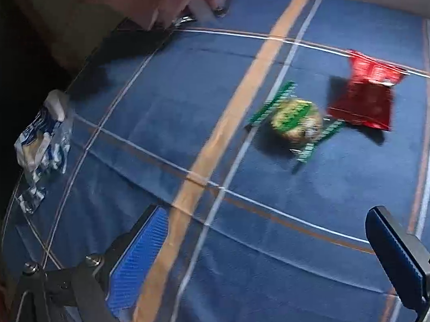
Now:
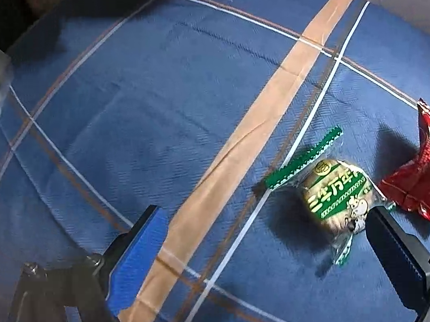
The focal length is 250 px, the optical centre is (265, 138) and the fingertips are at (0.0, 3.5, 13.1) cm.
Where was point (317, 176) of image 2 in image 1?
[279, 110]
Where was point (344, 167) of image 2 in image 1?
[297, 101]
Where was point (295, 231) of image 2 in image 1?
[274, 148]
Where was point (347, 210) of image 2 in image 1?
[299, 125]
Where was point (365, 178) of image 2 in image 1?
[313, 106]
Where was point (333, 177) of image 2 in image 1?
[290, 108]
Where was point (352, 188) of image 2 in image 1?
[303, 112]
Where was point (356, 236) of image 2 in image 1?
[317, 145]
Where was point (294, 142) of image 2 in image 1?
[268, 97]
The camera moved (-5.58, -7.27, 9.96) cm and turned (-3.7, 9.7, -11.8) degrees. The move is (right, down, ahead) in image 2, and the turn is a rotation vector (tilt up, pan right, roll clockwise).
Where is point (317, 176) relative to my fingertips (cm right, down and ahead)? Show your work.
Match in image 1: (279, 110)
Lens distortion: small
Corrected for the turn = (279, 110) rotated by (3.7, -9.7, 11.8) degrees = (244, 93)
Disparity in y = 93 - 176 = -83 px
Pixels from centre = 93 - 138 = -45 px
Depth = (focal length × move down - pixels from centre × move ahead) / disparity = (250 × (-7.27) - (-45) × 9.96) / (-83) = (-1817.5 - (-448.2)) / (-83) = -1369.3 / (-83) = 16.5 cm
Right of the camera = (x - centre x) × depth / focal length = (317 - 265) × 16.5 / 250 = 3.4 cm
Down from the camera = (y - centre y) × depth / focal length = (176 - 138) × 16.5 / 250 = 2.5 cm
From the fingertips = (right, down, depth) - fingertips = (3.4, 2.5, 16.5) - (0.0, 3.5, 13.1) = (3.4, -1.0, 3.4) cm
Is that point where the fingertips would close? no
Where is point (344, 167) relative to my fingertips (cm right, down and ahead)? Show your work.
Match in image 1: (297, 101)
Lens distortion: small
Corrected for the turn = (297, 101) rotated by (3.7, -9.7, 11.8) degrees = (263, 88)
Disparity in x = 263 - 344 = -81 px
Pixels from centre = 263 - 265 = -2 px
Depth = (focal length × move right - pixels from centre × move ahead) / disparity = (250 × (-5.58) - (-2) × 9.96) / (-81) = (-1395 - (-19.92)) / (-81) = -1375.08 / (-81) = 17.0 cm
Right of the camera ≈ 5.6 cm
Down from the camera ≈ 2.0 cm
From the fingertips = (right, down, depth) - fingertips = (5.6, 2.0, 17.0) - (0.0, 3.5, 13.1) = (5.6, -1.5, 3.9) cm
Is that point where the fingertips would close? no
